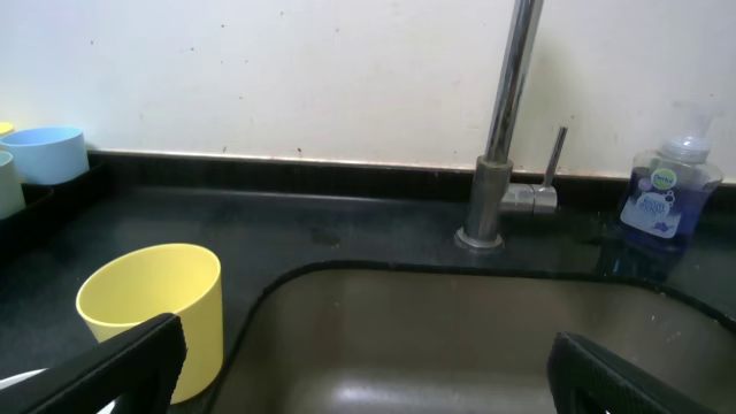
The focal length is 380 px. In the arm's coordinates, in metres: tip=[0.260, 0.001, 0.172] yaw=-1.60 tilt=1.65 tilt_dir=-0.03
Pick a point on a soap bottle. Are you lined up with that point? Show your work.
Soap bottle: at (669, 189)
Where the gripper would land if lowered straight down: below the image
Error right in the image ≈ 0.294 m
Error up in the image ≈ 0.296 m
Image right, in the arm's axes = (cos(yaw), sin(yaw)) = (cos(-1.60), sin(-1.60)) = (-0.029, -1.000)
Image up, in the arm's axes = (-sin(yaw), cos(yaw)) = (1.000, -0.029)
Move = error right * image right + error up * image up = 0.294 * (-0.029, -1.000) + 0.296 * (1.000, -0.029) = (0.287, -0.303) m
New position = tip + move = (0.260, 0.001) + (0.287, -0.303) = (0.547, -0.302) m
Length of the move = sqrt(0.287^2 + (-0.303)^2) = 0.417 m
Lined up (within 0.02 m)? 0.417 >= 0.02, so no
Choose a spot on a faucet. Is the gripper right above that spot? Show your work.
Faucet: at (505, 127)
Where the gripper would land if lowered straight down: below the image
Error right in the image ≈ 0.112 m
Error up in the image ≈ 0.284 m
Image right, in the arm's axes = (cos(yaw), sin(yaw)) = (cos(-1.60), sin(-1.60)) = (-0.029, -1.000)
Image up, in the arm's axes = (-sin(yaw), cos(yaw)) = (1.000, -0.029)
Move = error right * image right + error up * image up = 0.112 * (-0.029, -1.000) + 0.284 * (1.000, -0.029) = (0.281, -0.120) m
New position = tip + move = (0.260, 0.001) + (0.281, -0.120) = (0.541, -0.119) m
Length of the move = sqrt(0.281^2 + (-0.120)^2) = 0.306 m
Lined up (within 0.02 m)? 0.306 >= 0.02, so no
